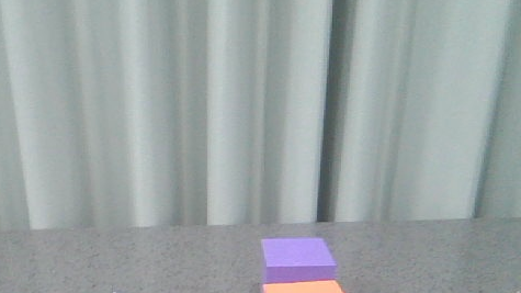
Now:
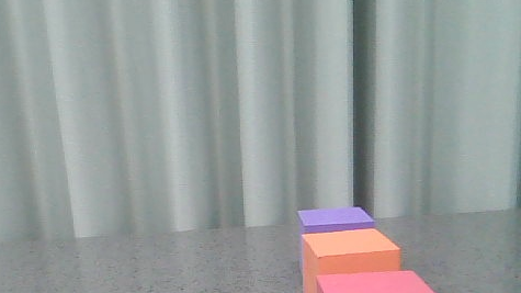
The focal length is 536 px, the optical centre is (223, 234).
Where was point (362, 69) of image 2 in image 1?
[335, 73]
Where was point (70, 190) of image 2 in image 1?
[26, 182]
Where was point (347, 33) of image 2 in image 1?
[322, 38]
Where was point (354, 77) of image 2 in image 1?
[326, 81]
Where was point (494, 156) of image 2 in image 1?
[456, 169]
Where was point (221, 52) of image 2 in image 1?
[189, 45]
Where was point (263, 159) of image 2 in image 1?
[229, 160]
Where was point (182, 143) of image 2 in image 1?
[146, 140]
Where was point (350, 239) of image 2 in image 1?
out of view
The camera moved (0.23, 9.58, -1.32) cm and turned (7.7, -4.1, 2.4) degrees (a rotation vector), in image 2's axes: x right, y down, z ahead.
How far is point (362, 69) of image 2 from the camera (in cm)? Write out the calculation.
Same point in image 1: (335, 73)
Lens distortion: small
Corrected for the turn = (335, 73) rotated by (-7.7, 4.1, -2.4) degrees = (366, 142)
Shift in y = 142 − 69 = 73 px
Pixels from centre = 142 − 234 = -92 px
Depth = (focal length × move down − pixels from centre × move ahead) ÷ shift = (536 × 9.58 − (-92) × (-1.32)) ÷ 73 = (5134.88 − 121.44) ÷ 73 = 5013.44 ÷ 73 = 68.7 cm
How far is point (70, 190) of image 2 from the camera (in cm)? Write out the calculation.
Same point in image 1: (26, 182)
Lens distortion: small
Corrected for the turn = (26, 182) rotated by (-7.7, 4.1, -2.4) degrees = (69, 262)
Shift in y = 262 − 190 = 72 px
Pixels from centre = 262 − 234 = 28 px
Depth = (focal length × move down − pixels from centre × move ahead) ÷ shift = (536 × 9.58 − 28 × (-1.32)) ÷ 72 = (5134.88 − (-36.96)) ÷ 72 = 5171.84 ÷ 72 = 71.8 cm
